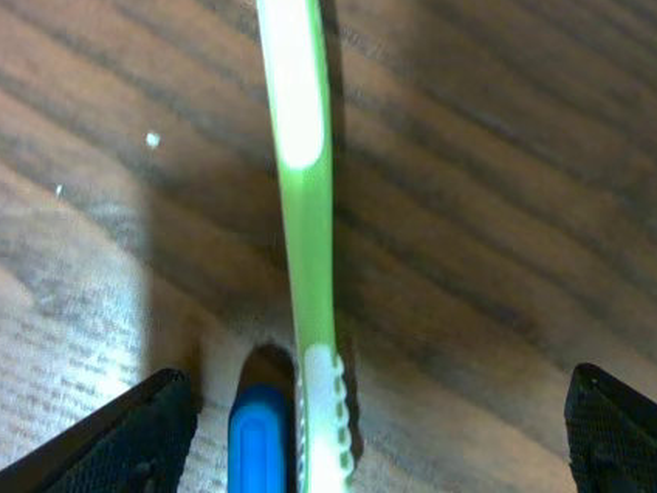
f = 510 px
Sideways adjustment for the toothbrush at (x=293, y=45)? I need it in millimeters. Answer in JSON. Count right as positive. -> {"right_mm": -11}
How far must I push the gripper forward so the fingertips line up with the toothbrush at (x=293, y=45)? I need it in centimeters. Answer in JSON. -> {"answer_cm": 1.3}
